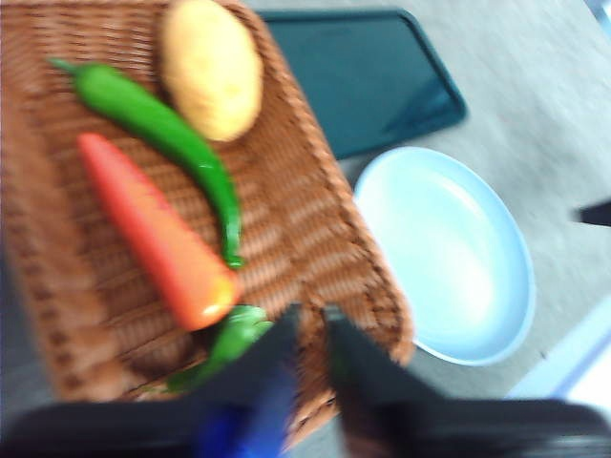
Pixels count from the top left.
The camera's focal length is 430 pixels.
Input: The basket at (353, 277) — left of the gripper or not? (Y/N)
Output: N
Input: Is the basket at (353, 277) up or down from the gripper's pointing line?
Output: You'd move down.
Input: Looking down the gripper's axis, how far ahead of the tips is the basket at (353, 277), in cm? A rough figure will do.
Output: Estimated 15 cm.
